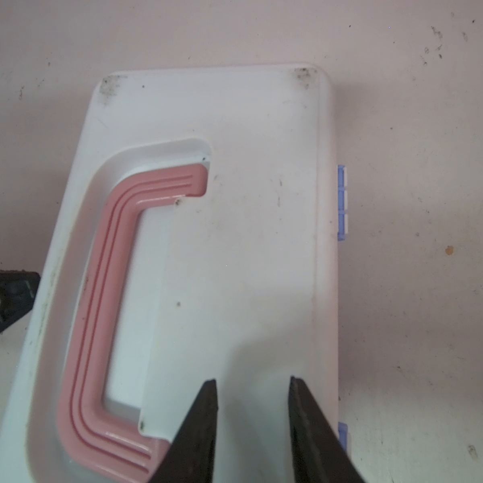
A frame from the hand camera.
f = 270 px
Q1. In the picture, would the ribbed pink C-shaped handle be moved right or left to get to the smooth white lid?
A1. right

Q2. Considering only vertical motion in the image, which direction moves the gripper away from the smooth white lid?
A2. down

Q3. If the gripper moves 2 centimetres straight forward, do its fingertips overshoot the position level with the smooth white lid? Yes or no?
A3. No

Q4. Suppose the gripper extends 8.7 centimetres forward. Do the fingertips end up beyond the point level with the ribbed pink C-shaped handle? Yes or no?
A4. Yes

